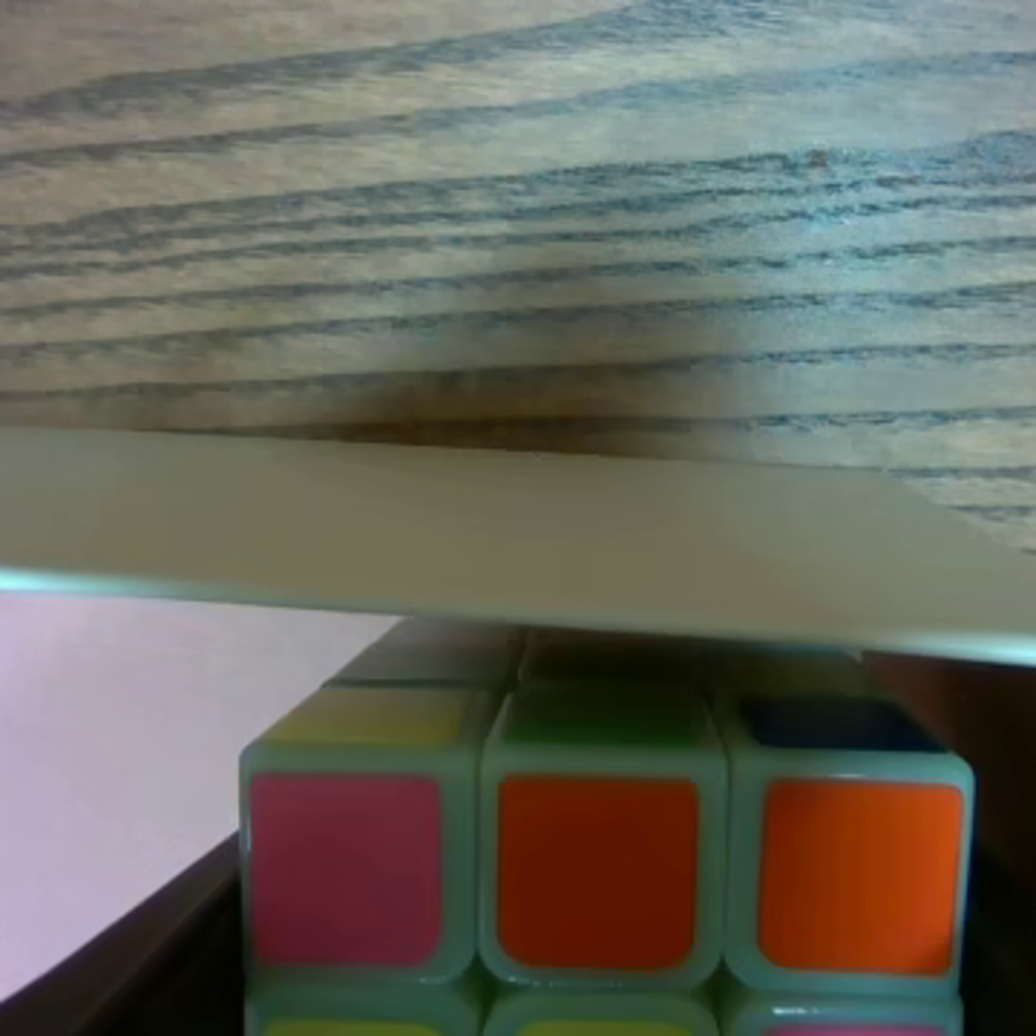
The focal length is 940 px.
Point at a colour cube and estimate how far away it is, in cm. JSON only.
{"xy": [602, 801], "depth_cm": 6.8}
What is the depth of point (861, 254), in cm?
14.8
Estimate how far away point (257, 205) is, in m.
0.15
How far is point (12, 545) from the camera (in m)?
0.07
